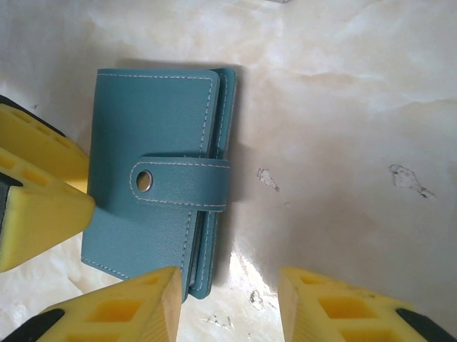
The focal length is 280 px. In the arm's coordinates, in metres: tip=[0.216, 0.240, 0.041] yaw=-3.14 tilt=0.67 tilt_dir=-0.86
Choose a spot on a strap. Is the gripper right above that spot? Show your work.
Strap: at (193, 183)
Where the gripper would land: (263, 258)
Error right in the image ≈ -0.022 m
Error up in the image ≈ 0.032 m
Image right, in the arm's axes = (cos(yaw), sin(yaw)) = (cos(-3.14), sin(-3.14)) = (-1.000, -0.002)
Image up, in the arm's axes = (-sin(yaw), cos(yaw)) = (0.002, -1.000)
Move = error right * image right + error up * image up = -0.022 * (-1.000, -0.002) + 0.032 * (0.002, -1.000) = (0.022, -0.032) m
Target = tip + move = (0.216, 0.240) + (0.022, -0.032) = (0.238, 0.208) m
Distance to move = sqrt(0.022^2 + (-0.032)^2) = 0.039 m
Lined up (within 0.02 m)? 0.039 >= 0.02, so no
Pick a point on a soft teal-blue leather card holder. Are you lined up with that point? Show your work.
Soft teal-blue leather card holder: at (161, 124)
Where the gripper would land: (263, 258)
Error right in the image ≈ -0.042 m
Error up in the image ≈ 0.059 m
Image right, in the arm's axes = (cos(yaw), sin(yaw)) = (cos(-3.14), sin(-3.14)) = (-1.000, -0.002)
Image up, in the arm's axes = (-sin(yaw), cos(yaw)) = (0.002, -1.000)
Move = error right * image right + error up * image up = -0.042 * (-1.000, -0.002) + 0.059 * (0.002, -1.000) = (0.042, -0.059) m
Target = tip + move = (0.216, 0.240) + (0.042, -0.059) = (0.258, 0.181) m
Distance to move = sqrt(0.042^2 + (-0.059)^2) = 0.072 m
Lined up (within 0.02 m)? 0.072 >= 0.02, so no
